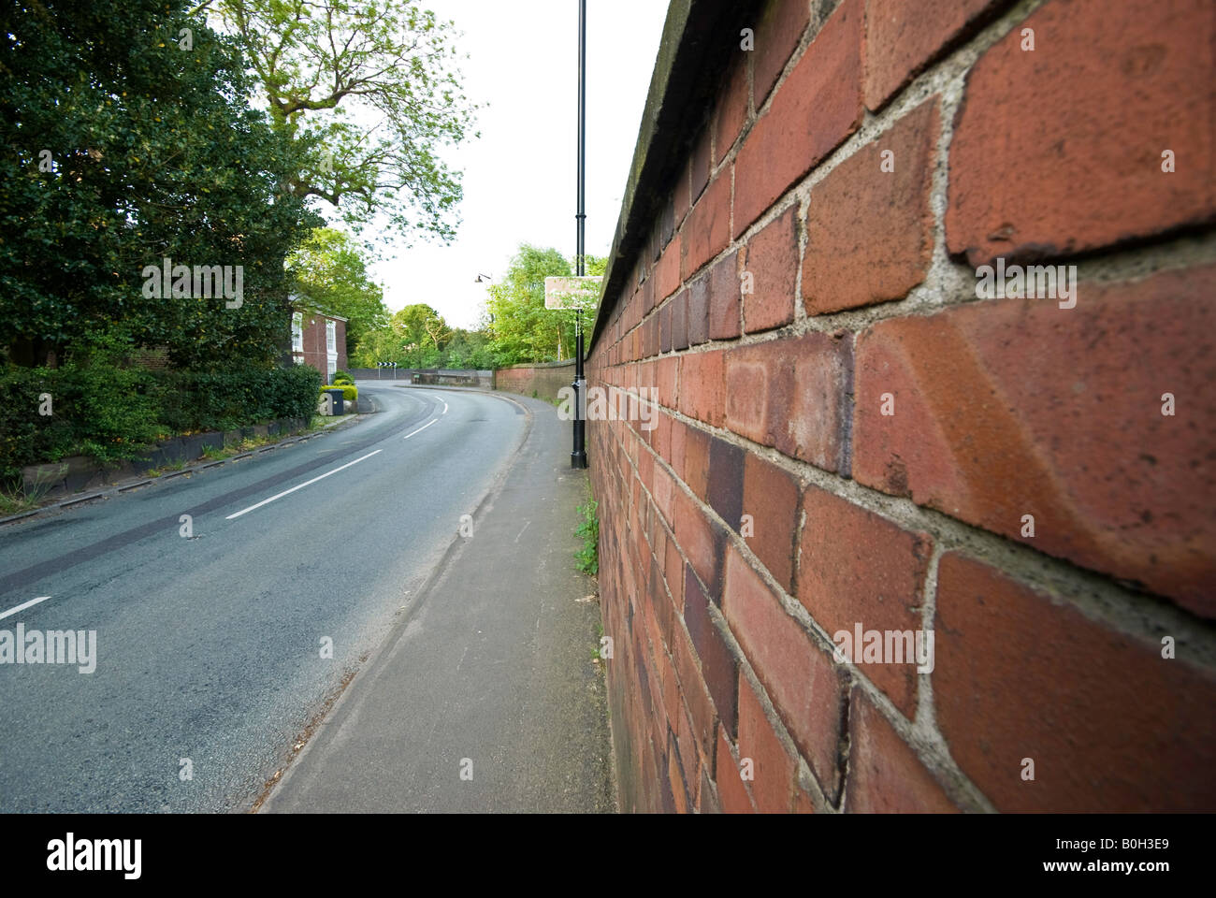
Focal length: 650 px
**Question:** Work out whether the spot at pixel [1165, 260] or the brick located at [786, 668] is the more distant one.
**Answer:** brick located at [786, 668]

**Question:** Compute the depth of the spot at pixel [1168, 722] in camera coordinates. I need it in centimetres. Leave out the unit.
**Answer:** 30.8

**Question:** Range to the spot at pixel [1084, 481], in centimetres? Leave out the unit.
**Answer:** 31.6

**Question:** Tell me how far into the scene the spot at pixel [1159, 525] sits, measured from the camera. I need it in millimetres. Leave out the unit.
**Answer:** 308

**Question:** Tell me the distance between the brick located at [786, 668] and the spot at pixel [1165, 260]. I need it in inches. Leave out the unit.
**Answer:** 11.3

